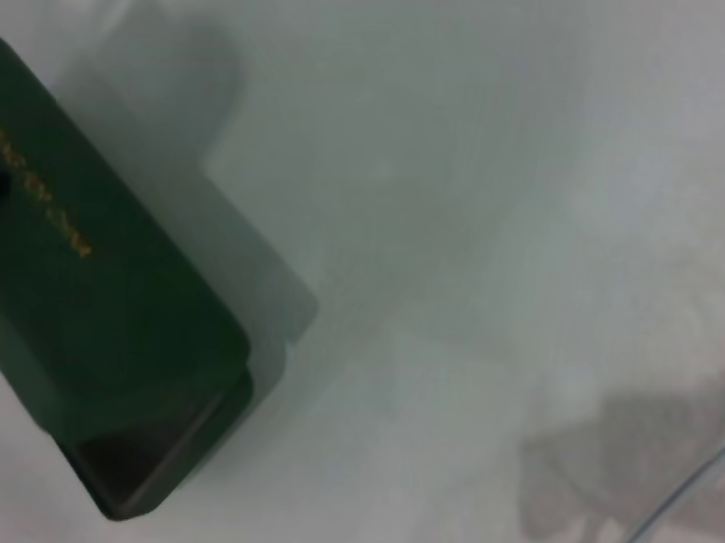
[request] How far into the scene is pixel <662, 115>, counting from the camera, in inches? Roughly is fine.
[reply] ~10 inches.
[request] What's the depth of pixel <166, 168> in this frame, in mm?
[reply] ~323 millimetres.
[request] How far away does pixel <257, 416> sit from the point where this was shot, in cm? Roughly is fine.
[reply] ~30 centimetres.
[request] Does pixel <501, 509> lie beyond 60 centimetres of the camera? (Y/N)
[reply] N.
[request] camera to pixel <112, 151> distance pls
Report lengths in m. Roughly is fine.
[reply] ~0.33 metres.
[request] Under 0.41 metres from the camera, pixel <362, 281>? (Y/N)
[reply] Y.
